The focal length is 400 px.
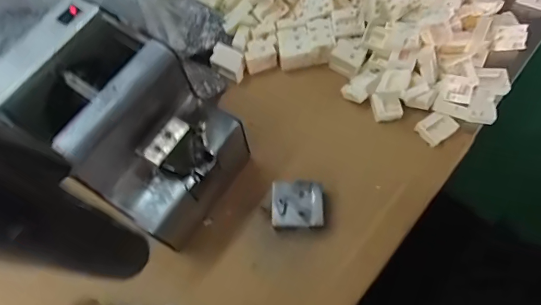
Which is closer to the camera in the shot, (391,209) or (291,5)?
(391,209)

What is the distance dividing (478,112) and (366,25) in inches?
6.19

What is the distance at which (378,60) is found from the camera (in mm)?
451

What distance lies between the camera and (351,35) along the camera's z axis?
18.19 inches

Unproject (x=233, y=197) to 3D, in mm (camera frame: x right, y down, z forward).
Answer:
(-39, 47, 421)

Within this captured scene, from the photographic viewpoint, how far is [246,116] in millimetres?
455

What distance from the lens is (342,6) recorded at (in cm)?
47.4

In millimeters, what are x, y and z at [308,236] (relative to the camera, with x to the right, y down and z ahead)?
(38, 85, 404)

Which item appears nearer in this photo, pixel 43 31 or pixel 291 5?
pixel 43 31

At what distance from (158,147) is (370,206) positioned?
218 mm

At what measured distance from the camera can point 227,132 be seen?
363 millimetres

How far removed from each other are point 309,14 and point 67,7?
0.256 metres

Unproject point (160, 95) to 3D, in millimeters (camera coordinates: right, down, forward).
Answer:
(-93, -48, 340)

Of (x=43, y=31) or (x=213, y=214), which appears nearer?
(x=43, y=31)

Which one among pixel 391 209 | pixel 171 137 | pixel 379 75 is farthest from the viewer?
pixel 379 75

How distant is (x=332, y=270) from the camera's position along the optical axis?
39.8 cm

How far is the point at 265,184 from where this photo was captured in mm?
426

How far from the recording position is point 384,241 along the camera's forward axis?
1.299 feet

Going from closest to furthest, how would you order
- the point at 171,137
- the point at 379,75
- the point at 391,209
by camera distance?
the point at 171,137 → the point at 391,209 → the point at 379,75

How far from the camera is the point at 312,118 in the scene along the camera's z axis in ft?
1.505

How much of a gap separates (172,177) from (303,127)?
0.172 metres

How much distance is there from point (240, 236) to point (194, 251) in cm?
4.7

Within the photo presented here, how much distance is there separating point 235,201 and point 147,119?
0.130 m
